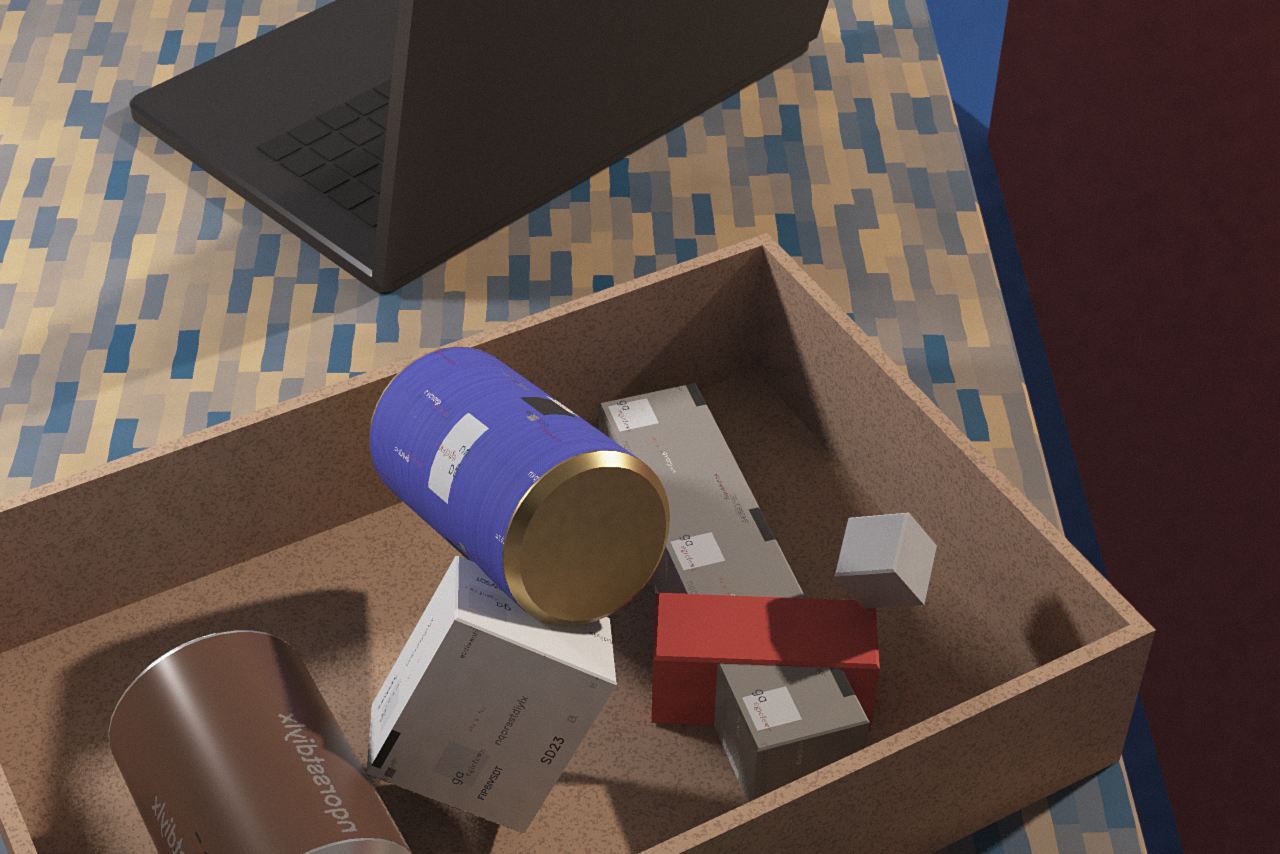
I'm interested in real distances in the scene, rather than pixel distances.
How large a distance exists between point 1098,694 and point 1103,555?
142.3 centimetres

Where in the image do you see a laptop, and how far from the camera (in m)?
[455, 110], 0.900 m

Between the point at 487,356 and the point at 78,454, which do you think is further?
the point at 78,454

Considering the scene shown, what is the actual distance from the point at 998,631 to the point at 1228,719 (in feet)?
3.248

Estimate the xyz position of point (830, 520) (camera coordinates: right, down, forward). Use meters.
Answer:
(0.080, 0.039, 0.859)

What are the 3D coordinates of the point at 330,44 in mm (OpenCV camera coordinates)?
(-168, -208, 1105)

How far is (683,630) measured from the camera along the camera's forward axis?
761 millimetres

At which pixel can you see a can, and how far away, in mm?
(520, 485), 691 mm

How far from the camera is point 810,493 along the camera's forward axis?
0.870 meters

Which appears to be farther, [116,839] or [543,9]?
[543,9]

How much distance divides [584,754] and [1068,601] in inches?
7.47

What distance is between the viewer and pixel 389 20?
1123 mm

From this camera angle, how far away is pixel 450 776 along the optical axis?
713 millimetres

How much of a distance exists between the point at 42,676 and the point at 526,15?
1.135 feet

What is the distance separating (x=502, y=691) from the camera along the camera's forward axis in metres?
0.698

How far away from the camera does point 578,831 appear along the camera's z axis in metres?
0.743

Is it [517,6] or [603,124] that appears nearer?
[517,6]

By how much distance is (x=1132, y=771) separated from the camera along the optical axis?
75.56 inches

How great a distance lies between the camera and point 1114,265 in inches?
80.75
